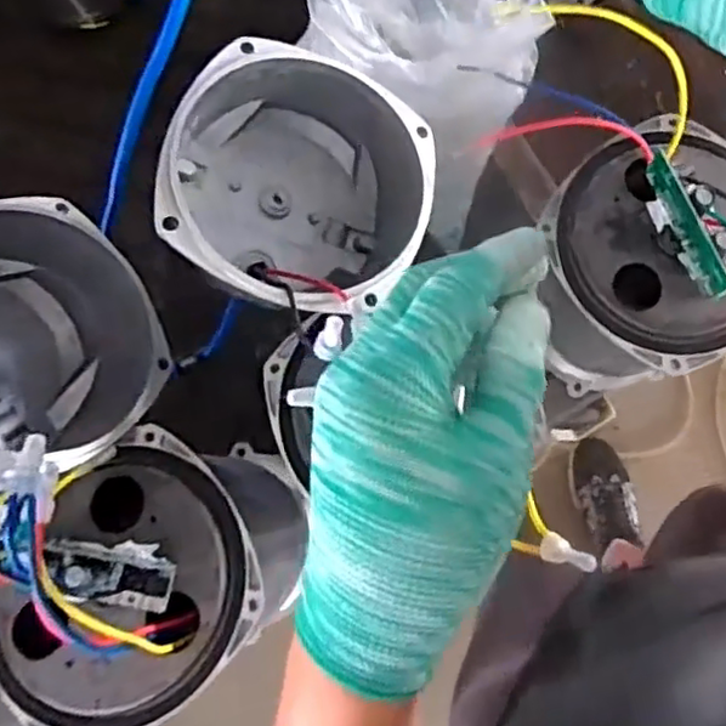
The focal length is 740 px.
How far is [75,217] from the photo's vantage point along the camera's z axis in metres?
0.429

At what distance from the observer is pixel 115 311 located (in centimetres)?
45.7

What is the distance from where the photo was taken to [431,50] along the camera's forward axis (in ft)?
1.824

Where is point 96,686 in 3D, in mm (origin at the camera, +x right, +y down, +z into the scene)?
(-122, 148, 407)

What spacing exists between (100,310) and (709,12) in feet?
1.205

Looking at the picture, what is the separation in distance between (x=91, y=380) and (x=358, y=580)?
0.269 m

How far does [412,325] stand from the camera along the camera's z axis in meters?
0.258

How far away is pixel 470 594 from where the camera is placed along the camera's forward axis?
25.8 centimetres

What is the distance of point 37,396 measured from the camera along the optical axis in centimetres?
46.5

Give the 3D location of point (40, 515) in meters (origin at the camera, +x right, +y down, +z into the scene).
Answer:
(-0.129, 0.059, 0.345)

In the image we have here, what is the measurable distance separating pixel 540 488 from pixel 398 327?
1.179 metres

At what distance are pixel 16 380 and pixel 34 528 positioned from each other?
0.136 metres

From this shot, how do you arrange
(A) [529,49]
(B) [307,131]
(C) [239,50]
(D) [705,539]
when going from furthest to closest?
(D) [705,539], (A) [529,49], (B) [307,131], (C) [239,50]

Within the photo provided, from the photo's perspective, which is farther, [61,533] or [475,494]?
[61,533]

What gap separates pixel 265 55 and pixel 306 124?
0.072 metres

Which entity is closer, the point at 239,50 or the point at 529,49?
the point at 239,50

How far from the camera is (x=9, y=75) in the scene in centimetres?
80.3

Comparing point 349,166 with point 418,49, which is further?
point 418,49

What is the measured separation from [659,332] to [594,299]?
1.53 inches

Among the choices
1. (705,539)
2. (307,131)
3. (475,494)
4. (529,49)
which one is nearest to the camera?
(475,494)

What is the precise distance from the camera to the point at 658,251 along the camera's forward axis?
390 millimetres

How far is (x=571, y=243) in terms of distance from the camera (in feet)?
1.298

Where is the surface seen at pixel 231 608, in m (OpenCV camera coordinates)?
(-0.060, 0.116, 0.403)
